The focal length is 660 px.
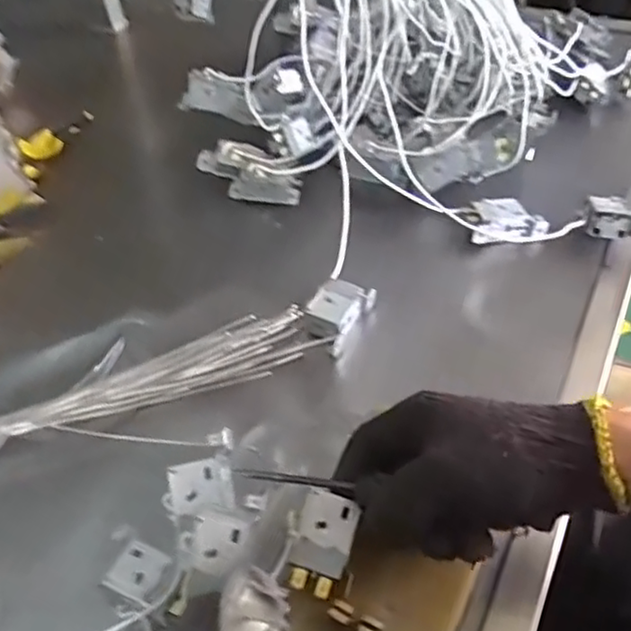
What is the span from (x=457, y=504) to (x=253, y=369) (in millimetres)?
207

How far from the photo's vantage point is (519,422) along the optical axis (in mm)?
332

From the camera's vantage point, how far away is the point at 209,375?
0.49m

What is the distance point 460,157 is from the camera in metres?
0.61

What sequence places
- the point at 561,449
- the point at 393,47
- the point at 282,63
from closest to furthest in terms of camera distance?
1. the point at 561,449
2. the point at 393,47
3. the point at 282,63

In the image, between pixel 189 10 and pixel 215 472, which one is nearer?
pixel 215 472

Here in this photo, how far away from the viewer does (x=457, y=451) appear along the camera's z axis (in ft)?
1.07

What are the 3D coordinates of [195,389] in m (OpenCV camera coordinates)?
(-0.089, 0.055, 0.490)

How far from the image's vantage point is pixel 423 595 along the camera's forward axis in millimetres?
377

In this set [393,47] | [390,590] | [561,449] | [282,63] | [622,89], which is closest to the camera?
[561,449]

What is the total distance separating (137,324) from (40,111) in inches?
18.54

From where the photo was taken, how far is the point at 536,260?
581 millimetres

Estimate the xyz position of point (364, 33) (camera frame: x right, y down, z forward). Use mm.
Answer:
(44, -251, 590)

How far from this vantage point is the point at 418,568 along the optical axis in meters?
0.38

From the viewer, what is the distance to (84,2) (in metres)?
0.94

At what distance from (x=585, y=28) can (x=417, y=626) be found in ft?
2.12

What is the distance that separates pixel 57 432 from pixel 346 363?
22.1 centimetres

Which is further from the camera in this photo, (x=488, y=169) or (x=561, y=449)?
(x=488, y=169)

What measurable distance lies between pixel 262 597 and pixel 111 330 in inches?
11.66

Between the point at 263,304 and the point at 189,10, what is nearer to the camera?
the point at 263,304

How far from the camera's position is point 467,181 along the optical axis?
63.5 centimetres

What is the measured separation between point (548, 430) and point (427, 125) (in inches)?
16.21

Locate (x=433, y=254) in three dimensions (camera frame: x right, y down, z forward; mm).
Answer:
(109, -56, 611)
